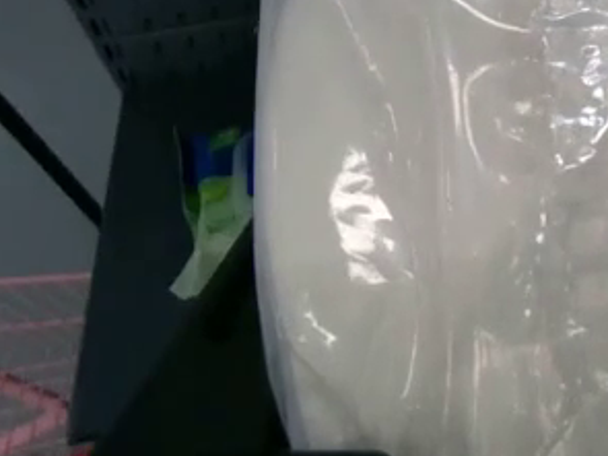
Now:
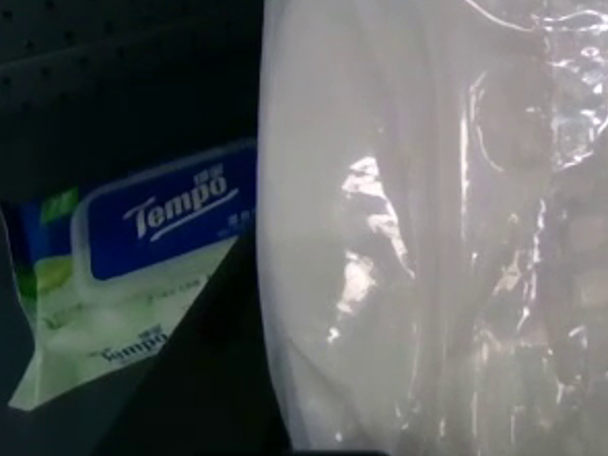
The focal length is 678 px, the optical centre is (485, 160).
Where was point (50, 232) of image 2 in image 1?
[216, 158]
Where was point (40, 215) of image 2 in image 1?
[208, 145]
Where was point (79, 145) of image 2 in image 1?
[241, 100]
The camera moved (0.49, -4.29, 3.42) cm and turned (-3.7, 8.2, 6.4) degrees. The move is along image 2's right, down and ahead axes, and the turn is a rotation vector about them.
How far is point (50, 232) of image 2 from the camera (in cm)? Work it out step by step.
Match in image 1: (216, 158)
Lens distortion: small
Corrected for the turn = (216, 158) rotated by (3.7, -8.2, -6.4) degrees = (95, 150)
Parallax in y = 150 - 232 = -82 px
Pixels from centre = 150 - 160 = -10 px
Depth = (focal length * move down - pixels from centre * move ahead) / parallax = (678 * (-4.29) - (-10) * 3.42) / (-82) = (-2908.62 - (-34.2)) / (-82) = -2874.42 / (-82) = 35.1 cm
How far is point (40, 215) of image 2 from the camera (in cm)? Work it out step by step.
Match in image 1: (208, 145)
Lens distortion: small
Corrected for the turn = (208, 145) rotated by (3.7, -8.2, -6.4) degrees = (84, 137)
Parallax in y = 137 - 215 = -78 px
Pixels from centre = 137 - 160 = -23 px
Depth = (focal length * move down - pixels from centre * move ahead) / parallax = (678 * (-4.29) - (-23) * 3.42) / (-78) = (-2908.62 - (-78.66)) / (-78) = -2829.96 / (-78) = 36.3 cm
